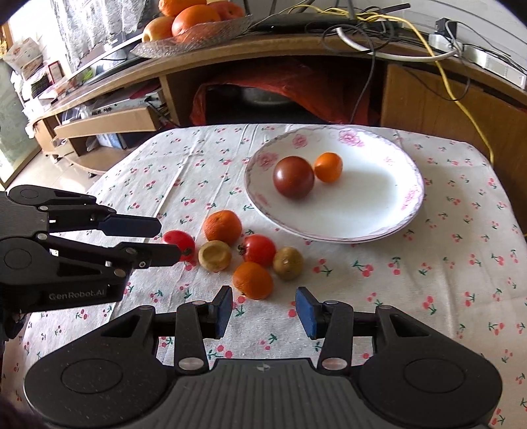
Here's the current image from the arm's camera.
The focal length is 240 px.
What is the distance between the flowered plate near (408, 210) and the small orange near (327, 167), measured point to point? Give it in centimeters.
9.4 cm
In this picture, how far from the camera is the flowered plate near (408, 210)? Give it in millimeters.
191 mm
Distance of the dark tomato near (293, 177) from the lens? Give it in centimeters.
22.4 cm
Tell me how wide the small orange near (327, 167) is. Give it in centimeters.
3.1 cm
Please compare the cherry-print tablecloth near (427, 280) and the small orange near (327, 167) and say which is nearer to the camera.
the cherry-print tablecloth
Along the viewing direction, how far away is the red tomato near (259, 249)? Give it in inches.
7.8 in
